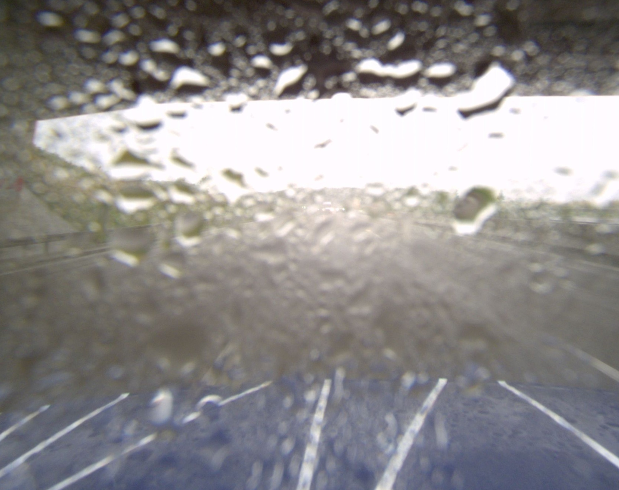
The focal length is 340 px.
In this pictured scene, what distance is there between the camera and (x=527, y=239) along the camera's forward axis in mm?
11978

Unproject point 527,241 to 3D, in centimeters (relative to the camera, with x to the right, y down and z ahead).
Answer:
(799, -14, 1191)

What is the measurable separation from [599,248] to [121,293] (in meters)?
11.9

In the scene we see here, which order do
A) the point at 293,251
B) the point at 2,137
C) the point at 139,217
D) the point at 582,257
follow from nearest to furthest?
the point at 582,257, the point at 293,251, the point at 2,137, the point at 139,217

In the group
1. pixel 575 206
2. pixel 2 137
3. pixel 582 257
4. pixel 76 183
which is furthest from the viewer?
pixel 575 206

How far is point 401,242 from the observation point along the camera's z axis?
14.2 metres

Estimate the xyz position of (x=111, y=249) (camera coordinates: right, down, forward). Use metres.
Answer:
(-8.64, 0.09, 15.60)

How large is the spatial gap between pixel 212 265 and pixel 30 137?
1436 centimetres

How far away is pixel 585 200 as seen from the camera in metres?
35.9

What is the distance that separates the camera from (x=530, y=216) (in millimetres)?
13275

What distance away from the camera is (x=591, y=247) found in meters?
9.09

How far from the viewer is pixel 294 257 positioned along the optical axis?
11346 mm

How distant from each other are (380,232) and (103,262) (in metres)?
13.4

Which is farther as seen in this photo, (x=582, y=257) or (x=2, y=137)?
(x=2, y=137)

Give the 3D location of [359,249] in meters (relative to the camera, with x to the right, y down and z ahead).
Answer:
(1.95, 0.12, 12.68)

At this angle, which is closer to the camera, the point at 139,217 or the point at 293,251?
the point at 293,251

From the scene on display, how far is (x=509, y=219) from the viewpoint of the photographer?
14768mm

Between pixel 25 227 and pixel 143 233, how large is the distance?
18.5 feet

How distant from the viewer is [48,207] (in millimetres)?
19791

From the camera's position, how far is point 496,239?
46.0 ft

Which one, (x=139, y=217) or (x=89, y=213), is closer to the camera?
(x=89, y=213)

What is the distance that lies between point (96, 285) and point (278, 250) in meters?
6.11

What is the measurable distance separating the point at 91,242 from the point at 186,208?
18766mm
